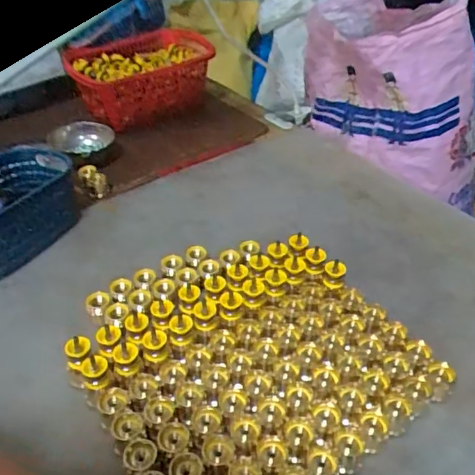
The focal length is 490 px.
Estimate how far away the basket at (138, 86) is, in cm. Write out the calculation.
Edges: (74, 81), (215, 50)
True size ≈ 30.1 cm
Size in the image = √((215 - 74)² + (81 - 50)²) = 144 px
Depth = focal length · true size / size in the image = 490 · 30.1 / 144 = 102.4 cm
